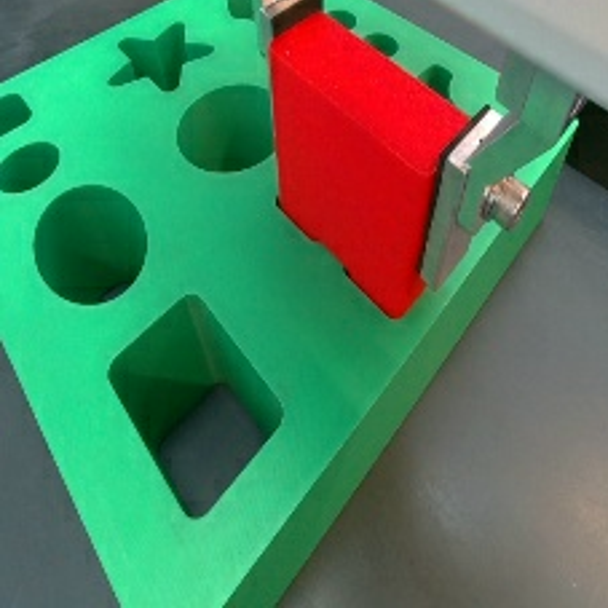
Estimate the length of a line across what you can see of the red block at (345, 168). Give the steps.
Physical size: about 5.9 cm
Opposite edges: (302, 228), (411, 79)
Apparent size = sqrt((411 - 302)^2 + (228 - 79)^2) = 185 px
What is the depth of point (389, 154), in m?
0.11
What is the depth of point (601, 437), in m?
0.17
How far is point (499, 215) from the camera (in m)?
0.11
